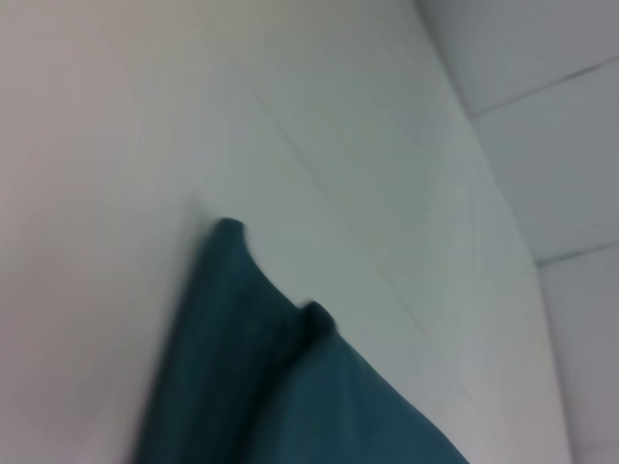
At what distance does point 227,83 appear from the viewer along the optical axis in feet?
1.043

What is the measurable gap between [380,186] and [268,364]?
0.261m

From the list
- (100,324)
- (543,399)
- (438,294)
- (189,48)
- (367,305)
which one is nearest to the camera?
(100,324)

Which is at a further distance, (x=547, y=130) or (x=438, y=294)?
(x=547, y=130)

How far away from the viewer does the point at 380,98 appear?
0.570 m

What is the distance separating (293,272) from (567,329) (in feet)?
2.937

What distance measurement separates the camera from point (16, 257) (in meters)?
0.178

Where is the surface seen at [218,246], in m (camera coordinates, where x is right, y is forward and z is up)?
(-0.037, 0.254, -0.004)

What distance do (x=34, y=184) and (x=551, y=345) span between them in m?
1.036

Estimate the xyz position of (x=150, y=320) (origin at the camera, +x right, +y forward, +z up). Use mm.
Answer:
(-57, 218, -31)

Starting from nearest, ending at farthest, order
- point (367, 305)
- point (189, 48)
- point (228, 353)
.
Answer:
point (228, 353) → point (189, 48) → point (367, 305)

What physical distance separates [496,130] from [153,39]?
822 mm

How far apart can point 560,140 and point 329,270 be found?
767mm

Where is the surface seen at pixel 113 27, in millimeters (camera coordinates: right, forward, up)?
(-79, 248, 87)

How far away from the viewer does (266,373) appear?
263mm

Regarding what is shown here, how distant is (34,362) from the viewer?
0.570 feet

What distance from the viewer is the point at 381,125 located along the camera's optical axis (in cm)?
54.7

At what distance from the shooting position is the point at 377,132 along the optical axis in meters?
0.528

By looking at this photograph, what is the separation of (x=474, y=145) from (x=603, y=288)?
374 mm

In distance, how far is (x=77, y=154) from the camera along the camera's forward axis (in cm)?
21.0

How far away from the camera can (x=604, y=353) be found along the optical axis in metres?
0.998

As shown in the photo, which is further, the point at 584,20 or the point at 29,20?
the point at 584,20

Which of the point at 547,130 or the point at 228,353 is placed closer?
the point at 228,353
